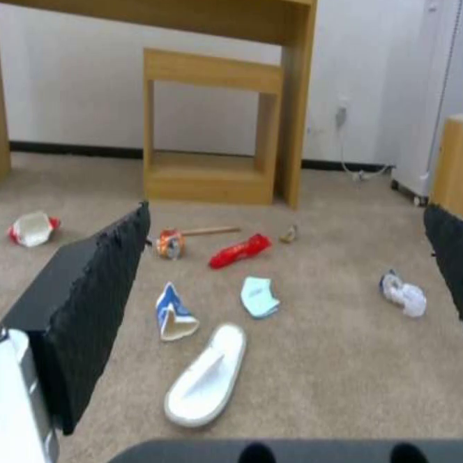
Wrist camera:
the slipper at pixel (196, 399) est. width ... 9.8 cm
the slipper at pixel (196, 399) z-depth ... 62.0 cm
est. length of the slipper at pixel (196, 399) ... 22.9 cm
